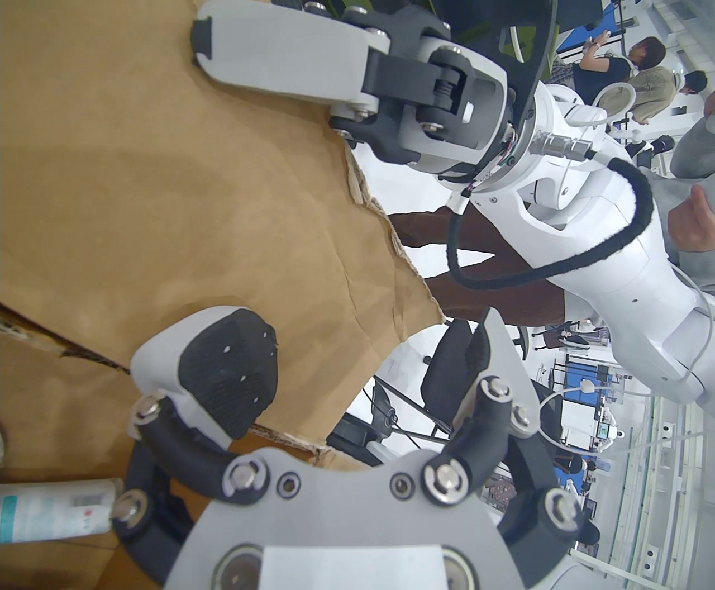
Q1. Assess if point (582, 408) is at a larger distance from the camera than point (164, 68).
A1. Yes.

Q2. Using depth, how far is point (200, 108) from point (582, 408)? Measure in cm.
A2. 665.1 cm.

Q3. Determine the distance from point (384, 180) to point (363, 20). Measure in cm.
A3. 136.9 cm.

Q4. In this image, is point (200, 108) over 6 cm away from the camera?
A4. Yes.

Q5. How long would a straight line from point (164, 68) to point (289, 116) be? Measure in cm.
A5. 4.0 cm.

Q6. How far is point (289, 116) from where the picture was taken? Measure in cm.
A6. 9.7 cm.

